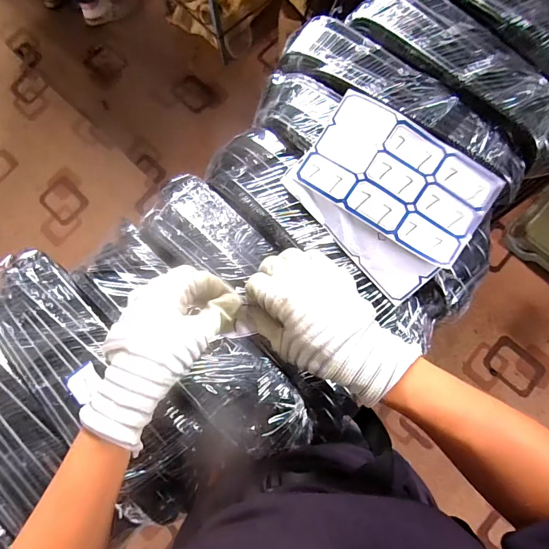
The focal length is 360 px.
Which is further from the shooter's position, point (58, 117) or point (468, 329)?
point (58, 117)

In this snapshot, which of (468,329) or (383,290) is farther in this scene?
(468,329)

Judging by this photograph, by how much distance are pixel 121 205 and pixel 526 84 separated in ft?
4.34

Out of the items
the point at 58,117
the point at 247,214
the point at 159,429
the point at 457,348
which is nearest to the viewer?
the point at 159,429

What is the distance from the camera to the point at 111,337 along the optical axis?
0.26m

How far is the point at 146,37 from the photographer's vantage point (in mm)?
1542

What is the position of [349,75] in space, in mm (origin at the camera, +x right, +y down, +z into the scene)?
(96, -257, 466)

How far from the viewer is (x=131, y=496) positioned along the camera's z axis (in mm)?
361

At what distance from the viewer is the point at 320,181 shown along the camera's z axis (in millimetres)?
421

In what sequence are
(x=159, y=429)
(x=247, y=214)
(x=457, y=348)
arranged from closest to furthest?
(x=159, y=429), (x=247, y=214), (x=457, y=348)

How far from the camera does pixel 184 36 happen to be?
154.5 centimetres

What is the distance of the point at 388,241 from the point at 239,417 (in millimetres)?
252

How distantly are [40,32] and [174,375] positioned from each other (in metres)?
1.94

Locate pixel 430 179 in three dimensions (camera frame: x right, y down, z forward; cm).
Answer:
(17.3, -10.5, 40.1)

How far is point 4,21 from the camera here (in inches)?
61.36

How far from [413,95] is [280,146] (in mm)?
186

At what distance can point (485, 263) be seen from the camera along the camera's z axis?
1.407 feet

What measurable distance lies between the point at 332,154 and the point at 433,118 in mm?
148

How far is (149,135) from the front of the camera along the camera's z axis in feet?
4.77

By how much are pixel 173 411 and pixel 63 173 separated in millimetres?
1371

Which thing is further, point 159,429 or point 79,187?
point 79,187

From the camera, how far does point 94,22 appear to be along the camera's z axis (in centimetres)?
155.5

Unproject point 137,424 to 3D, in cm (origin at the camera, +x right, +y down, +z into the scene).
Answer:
(-9.0, 9.9, 23.8)
